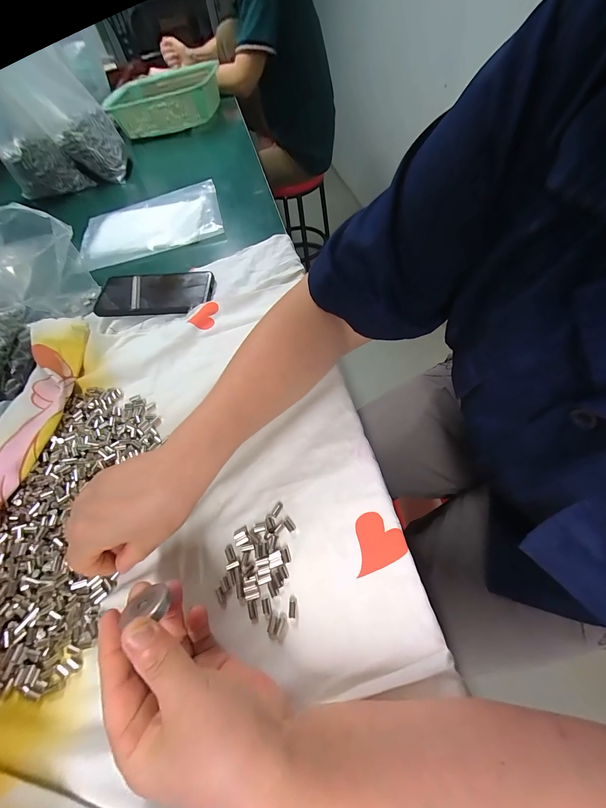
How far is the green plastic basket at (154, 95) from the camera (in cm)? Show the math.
Opposite edges: (105, 112), (218, 87)
Actual size ≈ 30.1 cm
Size in the image = sqrt((218 - 105)^2 + (112 - 87)^2) = 116 px
Focal length ≈ 300 px
Depth = focal length * actual size / size in the image = 300 * 30.1 / 116 = 77.8 cm
